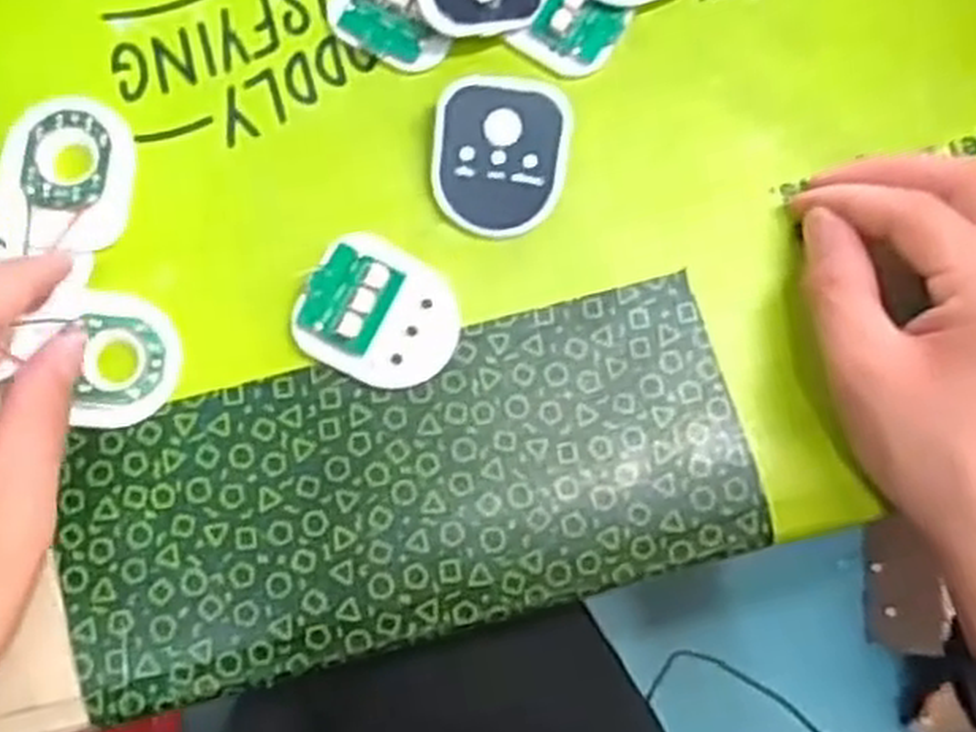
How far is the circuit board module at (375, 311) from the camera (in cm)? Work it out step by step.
Edge pixels: (306, 277), (453, 355)
Actual span ~ 6.0 cm
Span in the image = sqrt((453 - 306)**2 + (355 - 277)**2) = 166 px
Focal length ~ 1020 px
Depth = focal length * actual span / span in the image = 1020 * 6.0 / 166 = 36.9 cm
